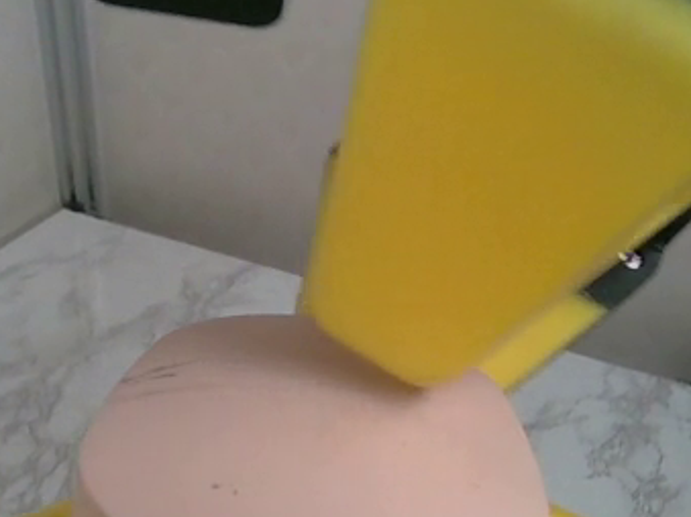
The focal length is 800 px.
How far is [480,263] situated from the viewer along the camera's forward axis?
0.066 m

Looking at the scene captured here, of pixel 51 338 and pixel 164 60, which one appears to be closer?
pixel 51 338

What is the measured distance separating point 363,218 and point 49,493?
19.57 inches

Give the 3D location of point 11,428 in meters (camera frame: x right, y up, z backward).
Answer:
(-0.238, -0.121, -0.546)

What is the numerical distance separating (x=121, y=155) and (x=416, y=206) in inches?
33.08

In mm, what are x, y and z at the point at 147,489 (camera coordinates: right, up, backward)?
(-15, -18, -59)

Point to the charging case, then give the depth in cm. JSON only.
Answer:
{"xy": [300, 507], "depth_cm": 5.8}

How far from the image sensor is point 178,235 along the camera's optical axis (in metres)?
0.879

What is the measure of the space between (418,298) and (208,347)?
0.024 metres

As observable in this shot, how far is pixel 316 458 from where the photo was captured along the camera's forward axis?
0.063 m

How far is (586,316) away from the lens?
0.474 ft

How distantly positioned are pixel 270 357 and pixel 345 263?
0.014 meters

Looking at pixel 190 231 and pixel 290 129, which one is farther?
pixel 190 231

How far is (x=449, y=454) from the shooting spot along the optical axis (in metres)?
0.068

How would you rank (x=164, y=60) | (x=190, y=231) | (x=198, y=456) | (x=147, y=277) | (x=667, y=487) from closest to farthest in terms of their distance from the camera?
1. (x=198, y=456)
2. (x=667, y=487)
3. (x=147, y=277)
4. (x=164, y=60)
5. (x=190, y=231)

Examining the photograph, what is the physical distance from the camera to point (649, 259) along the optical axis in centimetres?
14.9

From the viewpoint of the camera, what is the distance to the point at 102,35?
800 millimetres

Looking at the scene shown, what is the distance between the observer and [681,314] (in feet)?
2.330
